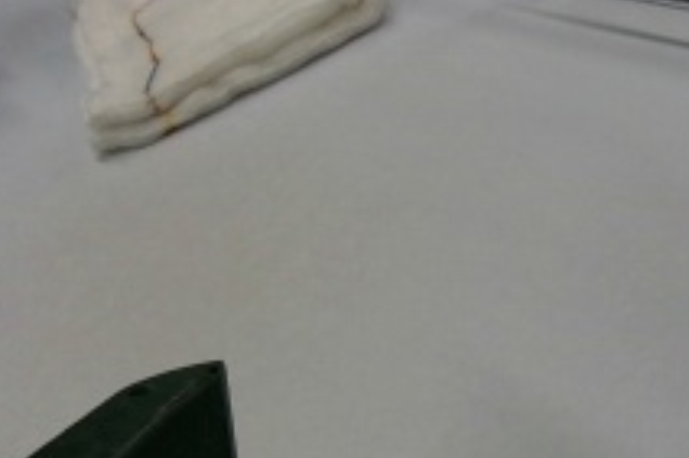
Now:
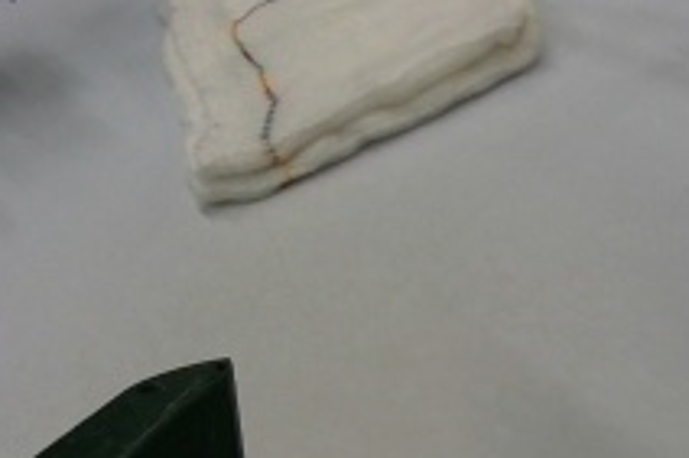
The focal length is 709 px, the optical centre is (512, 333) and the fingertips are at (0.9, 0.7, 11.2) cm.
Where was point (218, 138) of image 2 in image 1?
[108, 94]
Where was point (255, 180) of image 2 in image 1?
[140, 128]
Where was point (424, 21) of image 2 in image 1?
out of view
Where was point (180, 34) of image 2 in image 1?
[86, 21]
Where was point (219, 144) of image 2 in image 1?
[108, 98]
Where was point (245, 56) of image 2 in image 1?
[140, 35]
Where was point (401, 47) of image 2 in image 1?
[263, 12]
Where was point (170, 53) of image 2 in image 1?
[78, 38]
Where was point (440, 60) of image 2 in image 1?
[293, 19]
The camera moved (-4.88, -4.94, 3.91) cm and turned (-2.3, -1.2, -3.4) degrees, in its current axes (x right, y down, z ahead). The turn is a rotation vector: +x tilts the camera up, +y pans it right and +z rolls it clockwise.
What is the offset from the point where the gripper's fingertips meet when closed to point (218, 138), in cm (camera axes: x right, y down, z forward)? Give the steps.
Same point in image 1: (108, 94)
Lens distortion: small
Corrected for the turn = (108, 94) rotated by (2.3, 1.2, 3.4) degrees = (137, 41)
Disparity in y = 41 − 138 = -97 px
Pixels from centre = 41 − 333 = -292 px
Depth = (focal length × move down − pixels from centre × move ahead) ÷ disparity = (709 × (-4.94) − (-292) × 3.91) ÷ (-97) = (-3502.46 − (-1141.72)) ÷ (-97) = -2360.74 ÷ (-97) = 24.3 cm
Right of the camera = (x − centre x) × depth ÷ focal length = (218 − 512) × 24.3 ÷ 709 = -10.1 cm
Down from the camera = (y − centre y) × depth ÷ focal length = (138 − 333) × 24.3 ÷ 709 = -6.7 cm
From the fingertips = (right, down, depth) − fingertips = (-10.1, -6.7, 24.3) − (0.9, 0.7, 11.2) = (-11.0, -7.4, 13.1) cm
Between the fingers? no
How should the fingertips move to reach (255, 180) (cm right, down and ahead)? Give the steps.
Same point in image 1: (140, 128)
Lens distortion: small
Corrected for the turn = (140, 128) rotated by (2.3, 1.2, 3.4) degrees = (168, 78)
Disparity in y = 78 − 180 = -102 px
Pixels from centre = 78 − 333 = -255 px
Depth = (focal length × move down − pixels from centre × move ahead) ÷ disparity = (709 × (-4.94) − (-255) × 3.91) ÷ (-102) = (-3502.46 − (-997.05)) ÷ (-102) = -2505.41 ÷ (-102) = 24.6 cm
Right of the camera = (x − centre x) × depth ÷ focal length = (255 − 512) × 24.6 ÷ 709 = -8.9 cm
Down from the camera = (y − centre y) × depth ÷ focal length = (180 − 333) × 24.6 ÷ 709 = -5.3 cm
From the fingertips = (right, down, depth) − fingertips = (-8.9, -5.3, 24.6) − (0.9, 0.7, 11.2) = (-9.8, -6.0, 13.4) cm
Between the fingers? no
